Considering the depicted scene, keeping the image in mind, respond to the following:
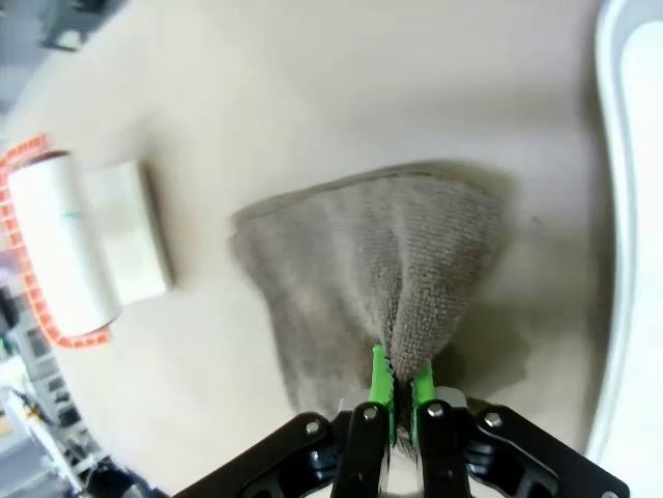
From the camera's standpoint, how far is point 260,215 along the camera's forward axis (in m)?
0.213

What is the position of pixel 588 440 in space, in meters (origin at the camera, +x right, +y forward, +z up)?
(0.144, 0.155, -0.098)

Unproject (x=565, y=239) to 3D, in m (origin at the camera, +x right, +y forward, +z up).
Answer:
(0.105, 0.143, 0.009)

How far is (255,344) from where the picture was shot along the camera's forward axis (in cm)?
25.5

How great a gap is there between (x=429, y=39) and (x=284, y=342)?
0.179 m

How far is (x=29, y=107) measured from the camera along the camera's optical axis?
0.369 m

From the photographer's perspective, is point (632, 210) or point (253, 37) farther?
point (253, 37)

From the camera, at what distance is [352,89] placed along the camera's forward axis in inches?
6.77

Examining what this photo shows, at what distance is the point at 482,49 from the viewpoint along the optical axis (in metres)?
0.138

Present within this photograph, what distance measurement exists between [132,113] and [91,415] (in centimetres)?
53.3

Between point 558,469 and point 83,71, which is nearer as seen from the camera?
point 558,469

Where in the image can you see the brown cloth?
[363, 270]

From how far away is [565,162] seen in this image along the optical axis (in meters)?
0.135

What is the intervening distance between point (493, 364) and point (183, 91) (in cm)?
24.9

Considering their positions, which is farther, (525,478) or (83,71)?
(83,71)

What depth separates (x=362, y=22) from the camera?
0.158 m

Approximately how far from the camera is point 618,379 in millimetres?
125

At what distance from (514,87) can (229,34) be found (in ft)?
0.532
